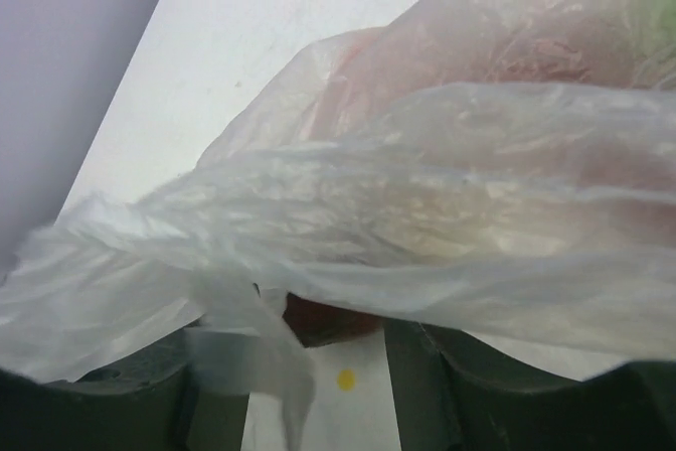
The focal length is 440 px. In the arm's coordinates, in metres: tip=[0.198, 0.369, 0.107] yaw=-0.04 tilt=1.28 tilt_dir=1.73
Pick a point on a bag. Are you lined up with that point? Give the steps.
Bag: pixel (523, 210)
Where the gripper would land if it went straight down: (340, 300)
Gap right in the picture ~ 0.060 m
Gap up in the picture ~ 0.037 m
Picture right, in the arm's axes = (cos(yaw), sin(yaw)) = (cos(-0.04), sin(-0.04)) = (0.999, -0.040)
Picture up, in the arm's axes = (-sin(yaw), cos(yaw)) = (0.040, 0.999)
Move = gap right * picture right + gap up * picture up = 0.060 * (0.999, -0.040) + 0.037 * (0.040, 0.999) = (0.061, 0.035) m
New position = tip + move = (0.198, 0.369) + (0.061, 0.035) = (0.259, 0.404) m
Distance to move = sqrt(0.061**2 + 0.035**2) = 0.070 m
Lined up (within 0.02 m)? 0.070 >= 0.02, so no
